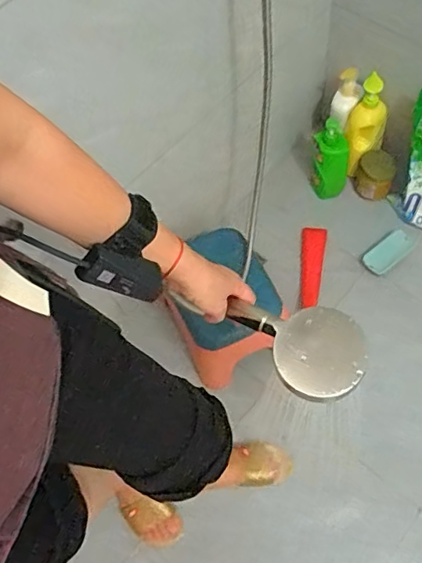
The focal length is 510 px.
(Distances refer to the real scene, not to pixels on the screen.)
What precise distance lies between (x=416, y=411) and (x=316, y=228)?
0.506 m

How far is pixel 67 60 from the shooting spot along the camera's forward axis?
2.335ft

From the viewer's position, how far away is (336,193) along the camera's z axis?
128.6 cm

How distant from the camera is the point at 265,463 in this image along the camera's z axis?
104.9 cm

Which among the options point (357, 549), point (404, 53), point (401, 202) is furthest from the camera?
point (401, 202)

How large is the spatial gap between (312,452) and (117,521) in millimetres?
430

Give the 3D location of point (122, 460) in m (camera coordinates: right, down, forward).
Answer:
(-0.098, 0.200, 0.578)

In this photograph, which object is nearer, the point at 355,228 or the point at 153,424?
the point at 153,424

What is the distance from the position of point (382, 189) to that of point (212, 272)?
0.878m

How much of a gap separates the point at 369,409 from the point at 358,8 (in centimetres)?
89.4

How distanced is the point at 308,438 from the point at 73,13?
34.99 inches

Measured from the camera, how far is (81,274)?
1.349 feet

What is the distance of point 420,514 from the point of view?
997 mm

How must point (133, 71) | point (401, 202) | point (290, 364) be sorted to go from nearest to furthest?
point (290, 364)
point (133, 71)
point (401, 202)

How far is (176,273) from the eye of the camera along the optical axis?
513 millimetres

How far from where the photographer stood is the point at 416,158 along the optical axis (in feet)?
3.810

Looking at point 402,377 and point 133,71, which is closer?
point 133,71

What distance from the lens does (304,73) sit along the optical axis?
3.890 feet

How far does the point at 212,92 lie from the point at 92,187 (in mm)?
659

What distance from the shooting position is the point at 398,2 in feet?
3.493

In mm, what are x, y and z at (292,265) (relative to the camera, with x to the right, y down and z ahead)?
(206, -39, 1271)

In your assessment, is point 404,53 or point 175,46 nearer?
point 175,46

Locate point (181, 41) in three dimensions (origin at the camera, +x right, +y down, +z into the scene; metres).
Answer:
(-0.047, -0.391, 0.844)
